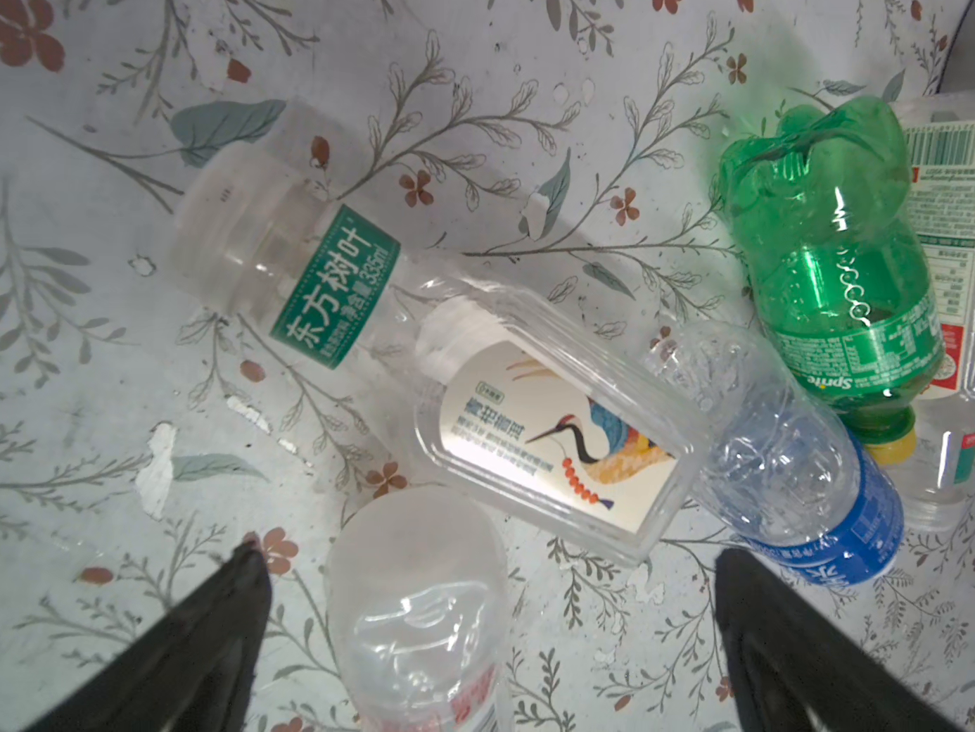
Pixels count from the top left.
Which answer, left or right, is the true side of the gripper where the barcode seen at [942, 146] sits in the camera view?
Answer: right
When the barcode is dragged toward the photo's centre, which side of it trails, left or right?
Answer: right
